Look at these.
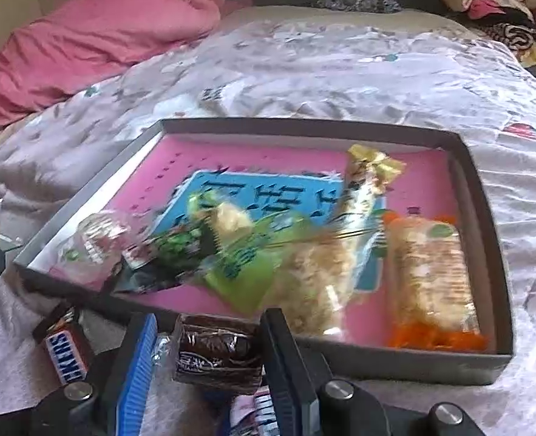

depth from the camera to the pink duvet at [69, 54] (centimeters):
66.1
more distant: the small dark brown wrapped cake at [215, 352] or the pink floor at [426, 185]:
pink floor
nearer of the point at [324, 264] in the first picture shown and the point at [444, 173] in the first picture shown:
point at [324, 264] in the first picture shown
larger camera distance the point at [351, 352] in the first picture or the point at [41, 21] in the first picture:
point at [41, 21] in the first picture
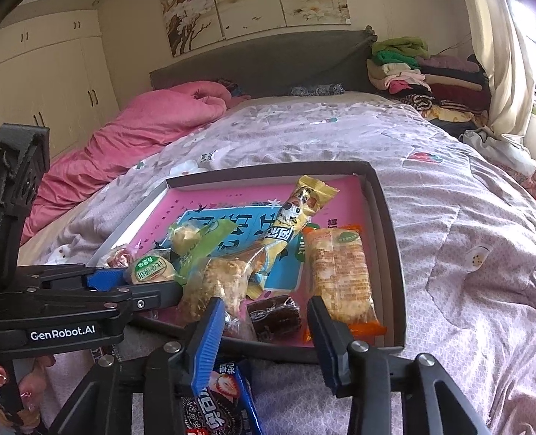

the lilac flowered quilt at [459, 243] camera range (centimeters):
15.2
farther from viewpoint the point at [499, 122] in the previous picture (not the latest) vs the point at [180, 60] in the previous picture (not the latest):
point at [180, 60] in the previous picture (not the latest)
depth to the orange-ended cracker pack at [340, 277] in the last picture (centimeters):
14.1
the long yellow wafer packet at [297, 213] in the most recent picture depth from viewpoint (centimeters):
18.7
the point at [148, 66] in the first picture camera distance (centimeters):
74.8
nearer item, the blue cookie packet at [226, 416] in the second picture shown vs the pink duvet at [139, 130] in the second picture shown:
blue cookie packet
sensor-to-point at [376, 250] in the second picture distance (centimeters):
17.9
